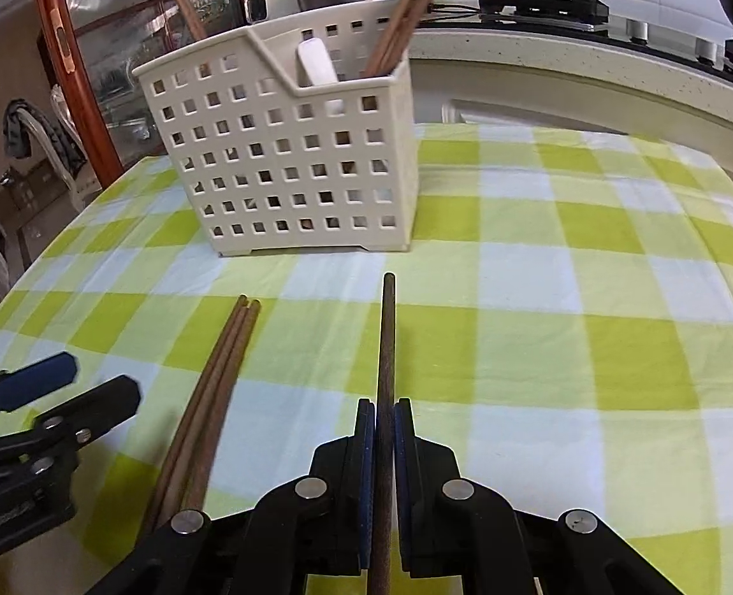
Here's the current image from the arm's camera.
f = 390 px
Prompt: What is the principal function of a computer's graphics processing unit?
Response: A graphics processing unit performs many calculations in parallel, principally to render images for display.

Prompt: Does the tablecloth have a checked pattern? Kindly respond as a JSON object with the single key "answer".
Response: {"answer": "yes"}

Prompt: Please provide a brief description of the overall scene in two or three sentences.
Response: A black gripper holds a slender brown stick above a table covered with a checked cloth. Several similar sticks lie to the left, and a perforated container holding more sticks and a white-handled item stands behind. A pale counter and some household items are visible in the background.

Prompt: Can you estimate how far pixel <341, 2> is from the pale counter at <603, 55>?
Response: 613 millimetres

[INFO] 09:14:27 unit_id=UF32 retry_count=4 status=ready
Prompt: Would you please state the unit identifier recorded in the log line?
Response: The recorded unit identifier is UF32.

